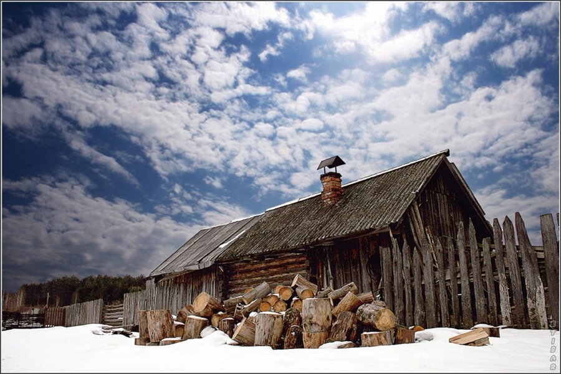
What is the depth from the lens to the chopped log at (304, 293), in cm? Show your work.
Opposite edges: (296, 293), (314, 293)
Real span across the line of sight ~ 33.0 cm
Span in pixels = 314 - 296 = 18 px
Focal length ~ 430 px
Depth = focal length * real span / span in pixels = 430 * 33.0 / 18 = 788.3 cm
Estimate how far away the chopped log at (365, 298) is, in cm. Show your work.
Opposite edges: (358, 298), (373, 295)
Real span across the line of sight ~ 26.4 cm
Span in pixels = sqrt((373 - 358)**2 + (298 - 295)**2) = 15 px
Depth = focal length * real span / span in pixels = 430 * 26.4 / 15 = 756.8 cm
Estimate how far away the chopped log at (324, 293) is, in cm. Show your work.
Opposite edges: (315, 297), (332, 289)
Real span across the line of sight ~ 34.6 cm
Span in pixels = sqrt((332 - 315)**2 + (297 - 289)**2) = 19 px
Depth = focal length * real span / span in pixels = 430 * 34.6 / 19 = 783.1 cm
